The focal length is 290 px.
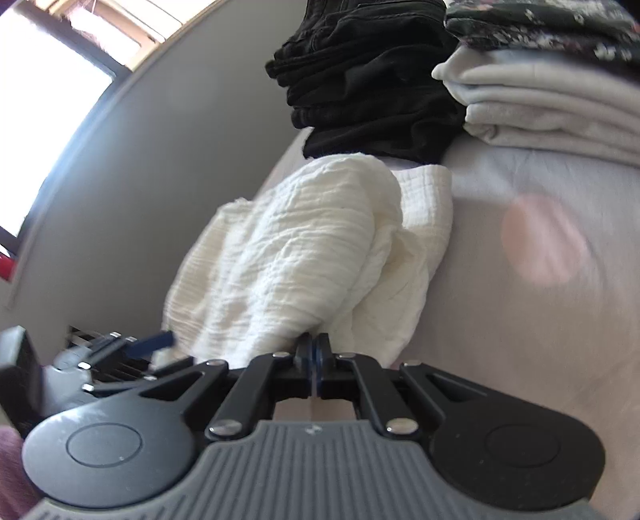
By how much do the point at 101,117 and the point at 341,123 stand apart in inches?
40.93

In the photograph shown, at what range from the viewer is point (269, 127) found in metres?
1.244

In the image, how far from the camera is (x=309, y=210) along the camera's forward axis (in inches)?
6.03

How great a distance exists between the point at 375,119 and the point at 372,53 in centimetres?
7.5

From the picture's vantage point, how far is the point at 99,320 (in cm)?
98.0

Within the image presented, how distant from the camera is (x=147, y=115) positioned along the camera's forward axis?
2.998ft

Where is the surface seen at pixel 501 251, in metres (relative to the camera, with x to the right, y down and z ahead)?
(0.135, -0.012, 0.187)

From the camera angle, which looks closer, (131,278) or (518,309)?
(518,309)

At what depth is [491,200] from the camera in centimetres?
20.8

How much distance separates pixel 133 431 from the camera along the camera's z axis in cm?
4.8

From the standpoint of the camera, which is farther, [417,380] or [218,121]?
[218,121]

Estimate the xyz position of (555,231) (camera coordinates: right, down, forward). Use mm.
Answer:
(171, -26, 162)

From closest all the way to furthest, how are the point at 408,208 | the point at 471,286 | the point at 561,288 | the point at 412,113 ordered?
1. the point at 561,288
2. the point at 471,286
3. the point at 408,208
4. the point at 412,113

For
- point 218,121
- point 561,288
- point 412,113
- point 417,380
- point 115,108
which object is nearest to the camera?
point 417,380

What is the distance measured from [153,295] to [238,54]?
3.653 feet

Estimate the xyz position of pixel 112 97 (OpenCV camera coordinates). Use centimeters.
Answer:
(-77.1, -65.1, 80.6)

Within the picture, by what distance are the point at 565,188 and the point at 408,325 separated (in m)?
0.171

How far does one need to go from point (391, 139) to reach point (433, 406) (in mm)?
283

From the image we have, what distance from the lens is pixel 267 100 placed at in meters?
1.201

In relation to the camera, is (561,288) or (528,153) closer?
(561,288)

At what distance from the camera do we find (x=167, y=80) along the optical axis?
36.01 inches

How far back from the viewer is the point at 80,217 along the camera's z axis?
0.857 m

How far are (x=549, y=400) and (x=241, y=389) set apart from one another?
174mm
